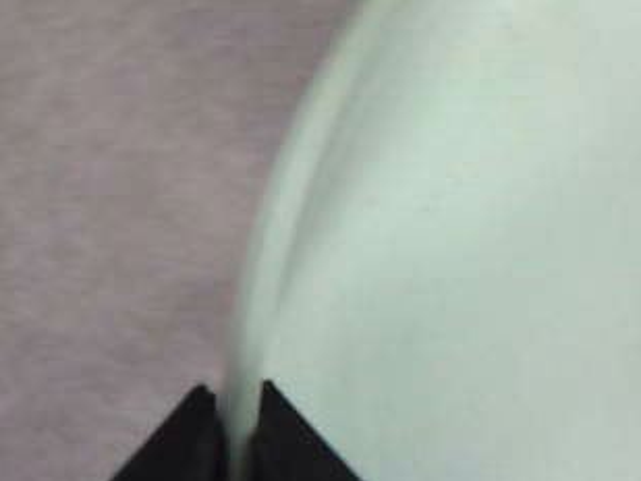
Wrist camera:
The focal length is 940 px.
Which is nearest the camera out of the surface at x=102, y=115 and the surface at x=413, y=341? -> surface at x=413, y=341
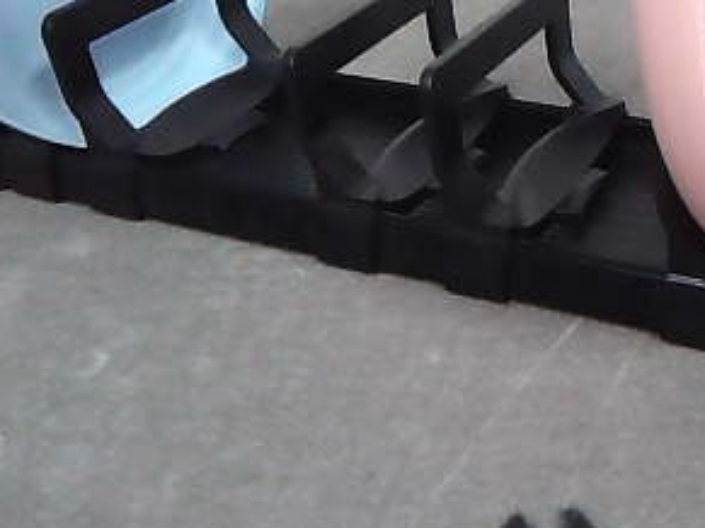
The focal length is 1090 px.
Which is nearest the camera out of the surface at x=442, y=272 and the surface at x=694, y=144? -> surface at x=694, y=144
